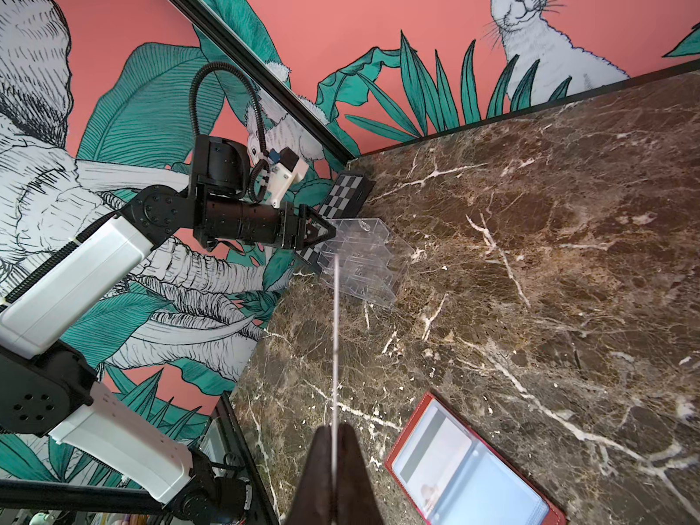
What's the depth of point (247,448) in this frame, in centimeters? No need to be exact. 60 centimeters
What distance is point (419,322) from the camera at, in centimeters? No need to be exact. 44 centimeters
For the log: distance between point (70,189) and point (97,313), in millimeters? 247 millimeters
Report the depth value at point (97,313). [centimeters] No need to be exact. 60 centimeters
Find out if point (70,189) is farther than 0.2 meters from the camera Yes
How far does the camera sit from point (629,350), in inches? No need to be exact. 11 inches
